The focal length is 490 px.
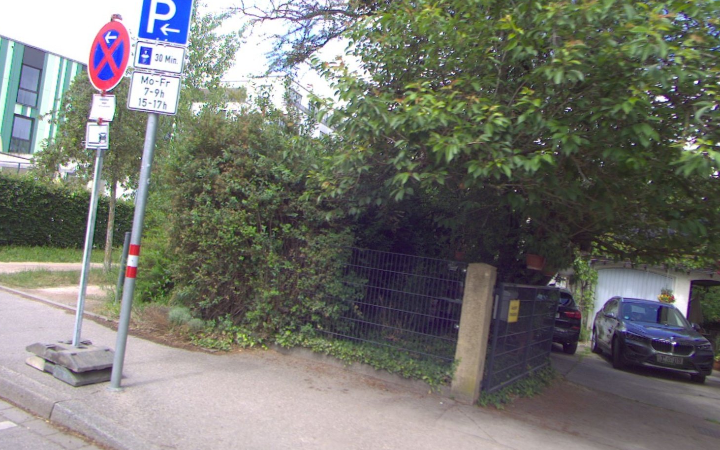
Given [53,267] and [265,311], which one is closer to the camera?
[265,311]

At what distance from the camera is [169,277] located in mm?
7551

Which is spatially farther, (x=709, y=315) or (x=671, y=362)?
(x=709, y=315)

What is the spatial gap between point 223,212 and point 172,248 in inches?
42.7

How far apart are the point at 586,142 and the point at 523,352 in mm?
3825

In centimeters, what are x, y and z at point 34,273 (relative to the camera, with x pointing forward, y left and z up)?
(950, 626, -90)

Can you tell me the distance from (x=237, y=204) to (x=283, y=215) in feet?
1.88

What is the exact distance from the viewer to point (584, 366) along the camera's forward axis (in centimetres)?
1018

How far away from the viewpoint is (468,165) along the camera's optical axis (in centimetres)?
391

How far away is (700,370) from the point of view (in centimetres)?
956

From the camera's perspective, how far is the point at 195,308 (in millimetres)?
6292

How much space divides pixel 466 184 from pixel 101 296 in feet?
22.2

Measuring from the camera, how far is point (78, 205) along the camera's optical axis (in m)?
14.2

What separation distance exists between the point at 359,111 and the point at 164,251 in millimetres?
4262

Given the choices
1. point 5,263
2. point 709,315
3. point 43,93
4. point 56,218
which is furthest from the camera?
point 43,93

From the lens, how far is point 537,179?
3905 millimetres

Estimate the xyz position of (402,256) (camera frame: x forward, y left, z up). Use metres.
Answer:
(9.57, -0.85, -0.60)

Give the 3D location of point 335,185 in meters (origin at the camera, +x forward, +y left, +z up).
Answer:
(5.18, 0.26, 0.39)

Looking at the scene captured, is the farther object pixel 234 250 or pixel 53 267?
pixel 53 267

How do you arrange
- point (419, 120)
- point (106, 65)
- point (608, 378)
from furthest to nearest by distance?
point (608, 378), point (106, 65), point (419, 120)

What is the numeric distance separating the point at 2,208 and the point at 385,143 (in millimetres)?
11946

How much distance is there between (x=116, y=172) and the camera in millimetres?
10152

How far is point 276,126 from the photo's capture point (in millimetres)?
6475
